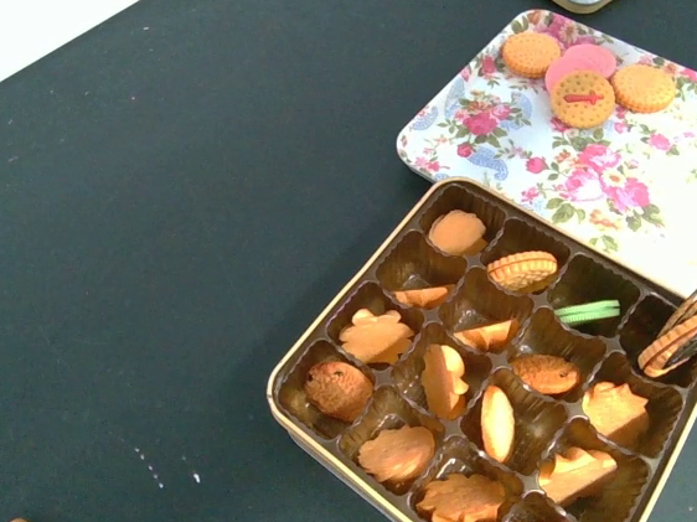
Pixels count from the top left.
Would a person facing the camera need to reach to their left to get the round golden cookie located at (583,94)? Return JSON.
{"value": "yes"}
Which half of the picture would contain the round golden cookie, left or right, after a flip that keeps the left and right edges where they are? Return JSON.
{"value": "right"}
